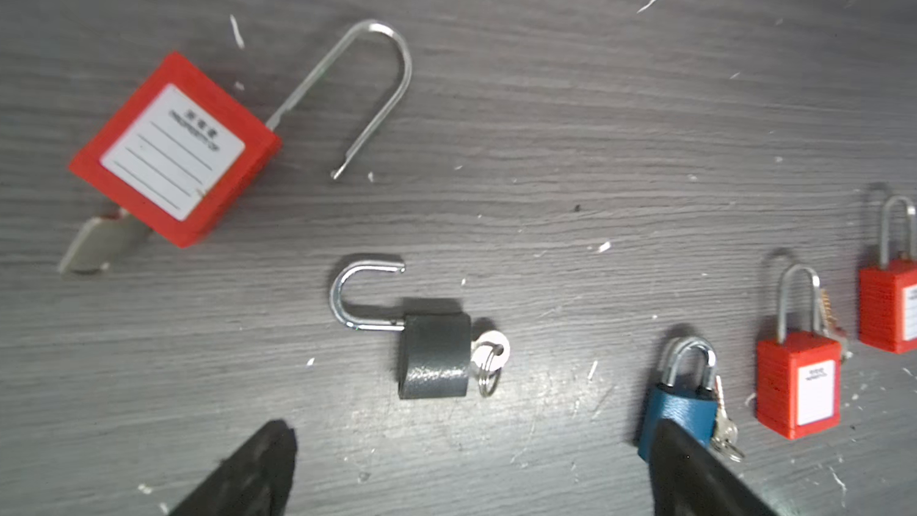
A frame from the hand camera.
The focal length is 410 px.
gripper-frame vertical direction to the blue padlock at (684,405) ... Down
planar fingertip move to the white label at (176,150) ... Left by 90 mm and up by 46 mm
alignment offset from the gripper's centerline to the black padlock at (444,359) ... Left by 7 mm and down by 37 mm
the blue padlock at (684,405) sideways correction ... Right by 110 mm
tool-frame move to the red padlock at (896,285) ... Right by 254 mm, down by 56 mm and forward by 131 mm
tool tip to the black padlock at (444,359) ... 73 mm
